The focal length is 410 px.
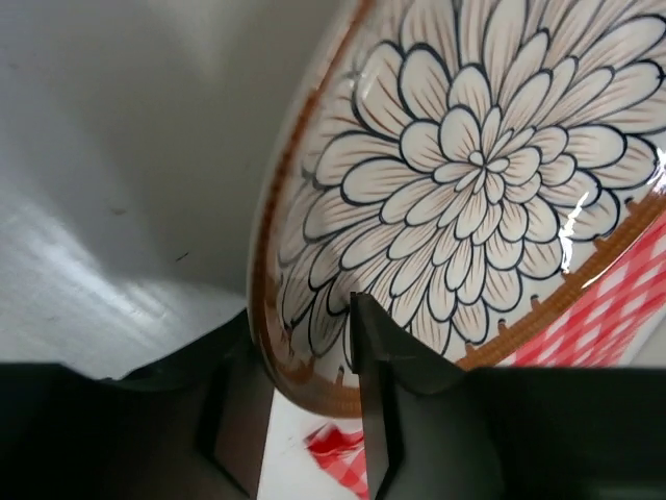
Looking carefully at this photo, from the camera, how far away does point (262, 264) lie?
0.098 metres

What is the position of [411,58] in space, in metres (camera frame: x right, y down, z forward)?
(0.019, -0.048, 0.100)

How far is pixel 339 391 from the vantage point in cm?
14.4

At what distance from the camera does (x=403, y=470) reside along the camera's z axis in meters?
0.066

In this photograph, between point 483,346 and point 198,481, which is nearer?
point 198,481

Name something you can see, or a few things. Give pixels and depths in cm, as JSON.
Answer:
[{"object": "plate", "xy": [468, 177], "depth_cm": 14.4}]

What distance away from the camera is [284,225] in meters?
0.101

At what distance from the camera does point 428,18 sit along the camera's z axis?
0.096 metres

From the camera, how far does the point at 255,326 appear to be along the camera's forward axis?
10.7 centimetres

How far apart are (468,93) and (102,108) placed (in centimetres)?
9.5

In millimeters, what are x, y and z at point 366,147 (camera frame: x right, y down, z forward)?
(9, -28, 109)

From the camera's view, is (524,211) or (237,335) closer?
(237,335)

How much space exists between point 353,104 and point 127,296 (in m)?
0.081

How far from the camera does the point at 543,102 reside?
13.9 centimetres

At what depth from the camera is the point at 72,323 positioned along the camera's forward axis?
0.368 ft

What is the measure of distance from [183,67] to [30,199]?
4.4cm

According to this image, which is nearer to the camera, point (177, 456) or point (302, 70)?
point (177, 456)

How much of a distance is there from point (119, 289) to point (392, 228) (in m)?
0.085
